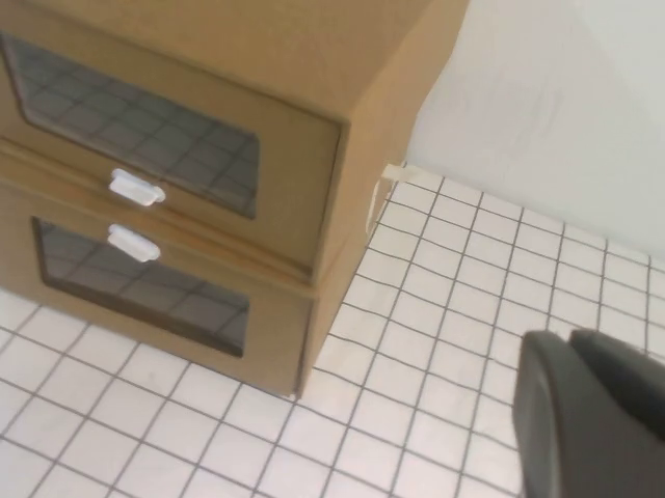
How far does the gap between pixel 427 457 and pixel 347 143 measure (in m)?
0.29

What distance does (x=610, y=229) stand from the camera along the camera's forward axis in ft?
2.35

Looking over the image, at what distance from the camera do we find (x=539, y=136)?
2.234 ft

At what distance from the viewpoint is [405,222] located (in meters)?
0.71

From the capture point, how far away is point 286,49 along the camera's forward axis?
14.33 inches

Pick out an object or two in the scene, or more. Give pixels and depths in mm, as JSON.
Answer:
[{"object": "shoe box", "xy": [343, 53], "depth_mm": 370}]

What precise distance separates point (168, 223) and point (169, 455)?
186 millimetres

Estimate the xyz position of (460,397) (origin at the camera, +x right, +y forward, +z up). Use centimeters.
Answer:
(12.1, 55.6, -12.6)

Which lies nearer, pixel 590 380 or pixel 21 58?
pixel 590 380

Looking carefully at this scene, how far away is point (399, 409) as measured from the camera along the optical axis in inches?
21.30

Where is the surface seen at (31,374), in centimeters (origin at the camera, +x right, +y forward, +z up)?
(-24.3, 52.6, -9.8)

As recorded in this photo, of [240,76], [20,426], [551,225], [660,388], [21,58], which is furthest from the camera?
[551,225]

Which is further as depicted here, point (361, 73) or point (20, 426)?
point (20, 426)

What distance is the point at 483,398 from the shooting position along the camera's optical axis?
1.829ft

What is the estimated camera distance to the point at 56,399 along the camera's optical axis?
514 millimetres

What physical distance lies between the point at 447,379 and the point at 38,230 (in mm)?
367

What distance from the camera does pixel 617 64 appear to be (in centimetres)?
59.8

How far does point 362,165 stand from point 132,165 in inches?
6.13
